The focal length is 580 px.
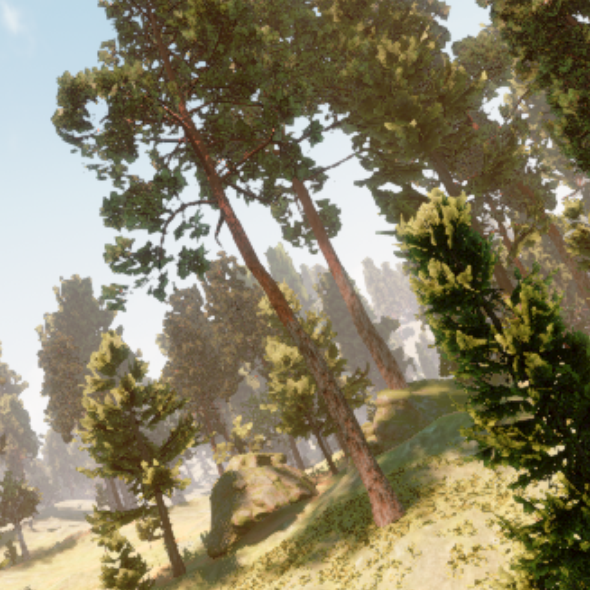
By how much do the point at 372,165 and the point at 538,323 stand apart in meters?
44.0

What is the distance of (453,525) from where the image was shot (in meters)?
30.2

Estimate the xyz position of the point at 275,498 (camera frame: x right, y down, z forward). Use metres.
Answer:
(-1.39, 13.32, 40.09)

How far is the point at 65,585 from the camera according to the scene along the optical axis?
1814 inches

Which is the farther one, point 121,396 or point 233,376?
point 233,376

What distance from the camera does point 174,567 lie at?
39358 mm

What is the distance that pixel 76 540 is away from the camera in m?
69.6

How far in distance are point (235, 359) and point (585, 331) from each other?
42.7 m

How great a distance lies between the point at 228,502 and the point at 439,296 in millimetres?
32694

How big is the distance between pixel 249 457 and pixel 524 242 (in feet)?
98.5

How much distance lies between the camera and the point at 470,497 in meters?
32.0

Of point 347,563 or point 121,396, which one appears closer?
point 347,563

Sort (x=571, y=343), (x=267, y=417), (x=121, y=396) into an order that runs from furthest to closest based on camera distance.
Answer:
(x=267, y=417) > (x=121, y=396) > (x=571, y=343)

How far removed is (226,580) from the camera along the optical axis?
3633cm

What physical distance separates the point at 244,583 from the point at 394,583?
10.4 metres

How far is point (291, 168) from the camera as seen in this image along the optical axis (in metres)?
40.6

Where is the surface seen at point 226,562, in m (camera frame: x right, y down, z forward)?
(-4.36, 16.44, 37.95)

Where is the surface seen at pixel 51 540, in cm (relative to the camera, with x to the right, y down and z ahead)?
(-3250, 3202, 7971)

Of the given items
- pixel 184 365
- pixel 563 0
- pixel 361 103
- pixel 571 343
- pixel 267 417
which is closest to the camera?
pixel 571 343

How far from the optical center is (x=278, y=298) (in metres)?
35.0

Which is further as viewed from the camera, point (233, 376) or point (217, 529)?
point (233, 376)

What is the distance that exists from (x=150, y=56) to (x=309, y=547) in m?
37.6

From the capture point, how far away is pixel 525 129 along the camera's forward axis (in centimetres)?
5866
